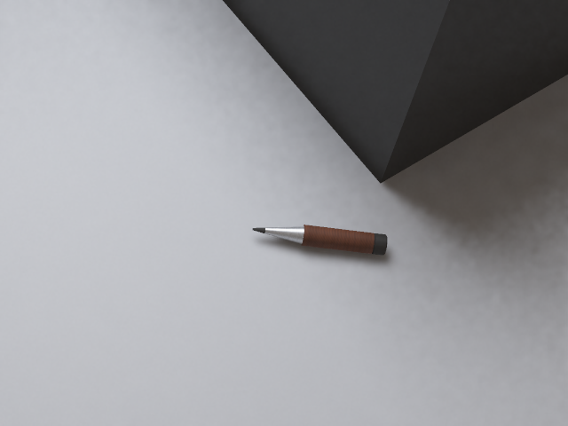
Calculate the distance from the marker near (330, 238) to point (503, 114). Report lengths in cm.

21.1 cm.

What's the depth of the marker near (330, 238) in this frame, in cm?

86.5 cm.

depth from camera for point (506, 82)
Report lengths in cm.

91.7 cm.

